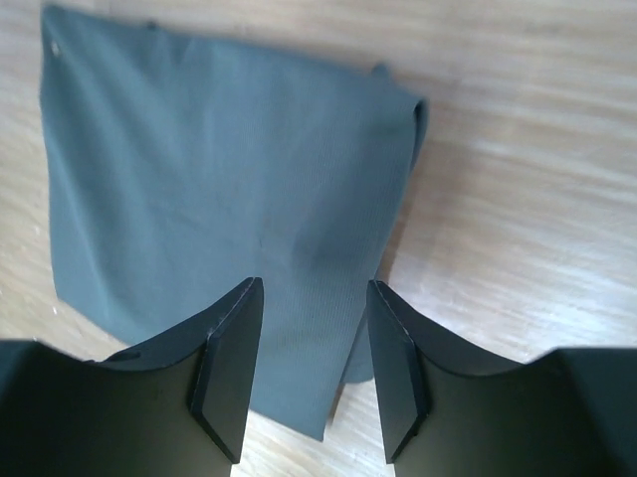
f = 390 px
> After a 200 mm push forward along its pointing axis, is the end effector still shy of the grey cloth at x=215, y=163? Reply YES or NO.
NO.
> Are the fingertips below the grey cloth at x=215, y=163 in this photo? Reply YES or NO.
YES.
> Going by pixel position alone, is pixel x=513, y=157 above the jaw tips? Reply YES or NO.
YES.
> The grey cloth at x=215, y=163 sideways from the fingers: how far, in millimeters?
60 to the left
